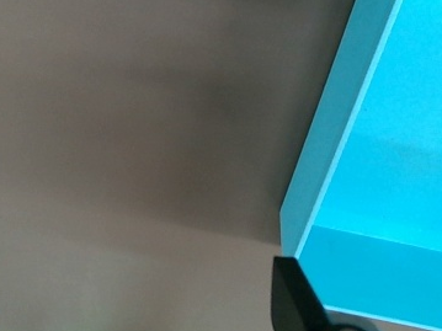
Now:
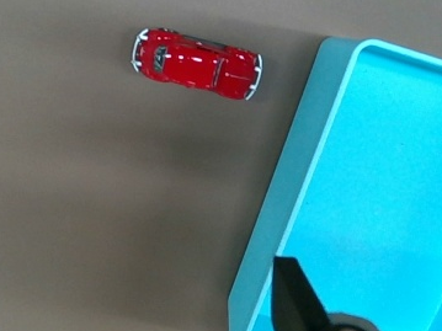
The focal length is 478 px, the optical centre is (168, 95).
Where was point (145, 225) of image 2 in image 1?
[191, 135]
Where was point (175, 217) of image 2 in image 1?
[222, 125]
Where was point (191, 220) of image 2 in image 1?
[239, 128]
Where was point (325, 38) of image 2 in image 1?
out of view
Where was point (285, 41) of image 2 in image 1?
out of view
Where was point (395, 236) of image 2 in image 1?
out of view
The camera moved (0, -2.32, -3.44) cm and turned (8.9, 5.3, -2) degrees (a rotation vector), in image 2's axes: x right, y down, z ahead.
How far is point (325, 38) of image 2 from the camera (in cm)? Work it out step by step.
Match in image 1: out of view, so can't triangulate
Estimated depth ≈ 43.1 cm
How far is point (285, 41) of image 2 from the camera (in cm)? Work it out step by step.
Match in image 1: out of view, so can't triangulate
Estimated depth ≈ 43.4 cm
